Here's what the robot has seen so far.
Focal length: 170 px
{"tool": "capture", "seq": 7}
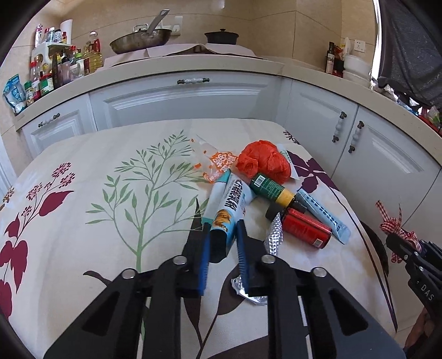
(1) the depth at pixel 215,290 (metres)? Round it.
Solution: approximately 0.12 m
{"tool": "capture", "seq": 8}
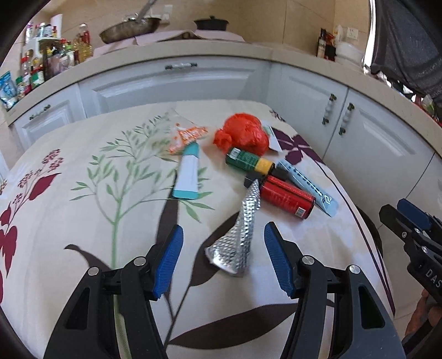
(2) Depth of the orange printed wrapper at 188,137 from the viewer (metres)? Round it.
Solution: approximately 0.21 m
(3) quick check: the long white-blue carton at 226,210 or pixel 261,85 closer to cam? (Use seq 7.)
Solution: the long white-blue carton at 226,210
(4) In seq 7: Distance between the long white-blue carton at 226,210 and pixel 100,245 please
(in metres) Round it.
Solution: approximately 0.14 m
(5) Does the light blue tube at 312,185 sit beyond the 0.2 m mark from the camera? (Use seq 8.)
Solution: no
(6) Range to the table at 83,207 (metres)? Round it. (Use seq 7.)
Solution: approximately 0.17 m
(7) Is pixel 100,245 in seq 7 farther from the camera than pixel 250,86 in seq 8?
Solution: no
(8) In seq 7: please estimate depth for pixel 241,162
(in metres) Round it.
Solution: approximately 0.21 m
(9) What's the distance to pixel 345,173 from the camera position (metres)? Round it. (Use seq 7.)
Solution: approximately 0.50 m
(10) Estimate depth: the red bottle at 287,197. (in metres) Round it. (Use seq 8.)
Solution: approximately 0.15 m
